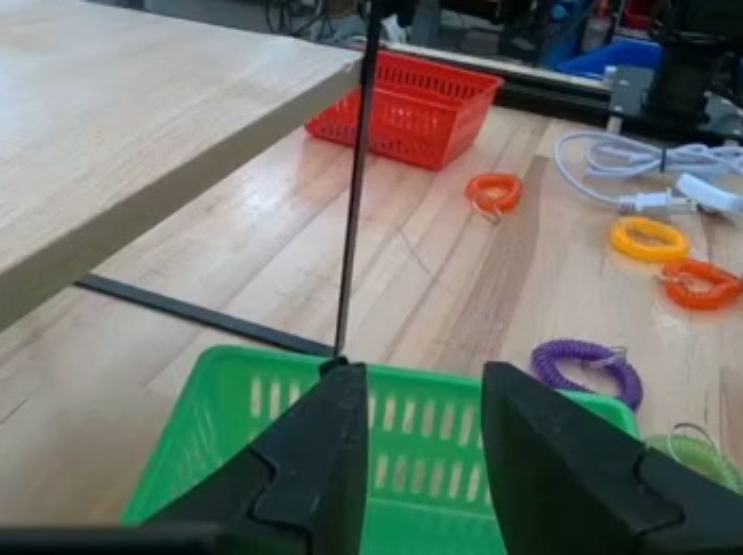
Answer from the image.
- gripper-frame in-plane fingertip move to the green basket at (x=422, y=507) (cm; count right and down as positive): (1.2, 12.1)
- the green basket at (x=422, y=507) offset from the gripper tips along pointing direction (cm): 12.7
